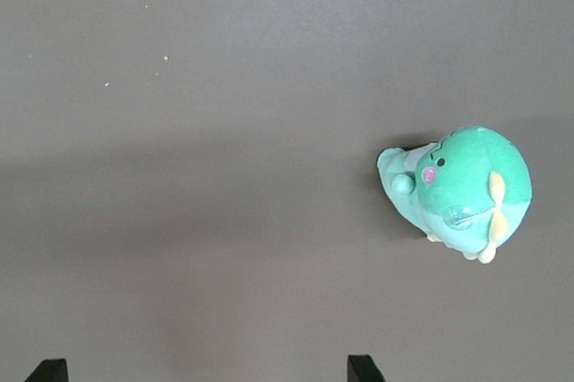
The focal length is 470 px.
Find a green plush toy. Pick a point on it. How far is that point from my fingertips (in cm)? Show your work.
Where the fingertips would meet: pixel (208, 365), depth ~ 16.4 cm
Green plush toy: pixel (463, 193), depth ~ 43.2 cm
Ahead = object depth - fingertip depth = 43.2 - 16.4 = 26.8 cm
Right of the fingertips ~ 21.6 cm
Down from the fingertips ~ -6.0 cm
Distance = sqrt(ahead**2 + right**2 + down**2) = sqrt(26.8**2 + 21.6**2 + (-6.0)**2) = 34.9 cm
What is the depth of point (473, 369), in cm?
67.4
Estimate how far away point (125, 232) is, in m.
0.631
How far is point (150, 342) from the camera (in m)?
0.674
